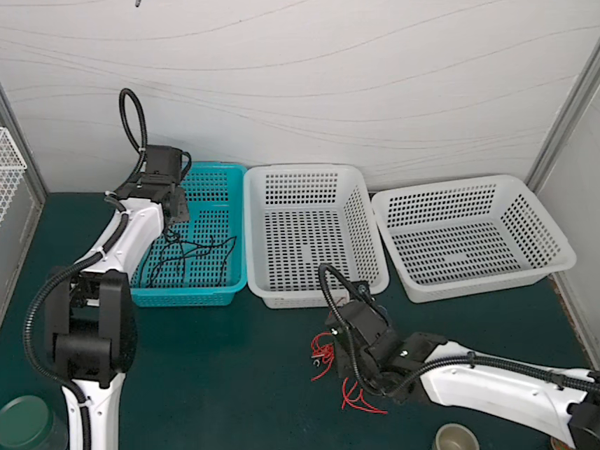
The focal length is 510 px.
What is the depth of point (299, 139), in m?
1.194
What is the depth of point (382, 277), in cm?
96.8
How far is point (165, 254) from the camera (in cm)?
104.7
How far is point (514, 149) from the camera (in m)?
1.174
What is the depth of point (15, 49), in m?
1.000
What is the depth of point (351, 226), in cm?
114.3
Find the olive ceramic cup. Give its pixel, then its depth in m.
(456, 447), 0.855 m
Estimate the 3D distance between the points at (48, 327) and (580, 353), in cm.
94.8
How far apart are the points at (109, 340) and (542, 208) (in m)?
0.926
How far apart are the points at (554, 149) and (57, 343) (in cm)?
109.8
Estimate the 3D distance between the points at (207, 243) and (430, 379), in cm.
65.2
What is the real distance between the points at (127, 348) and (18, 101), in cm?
71.8
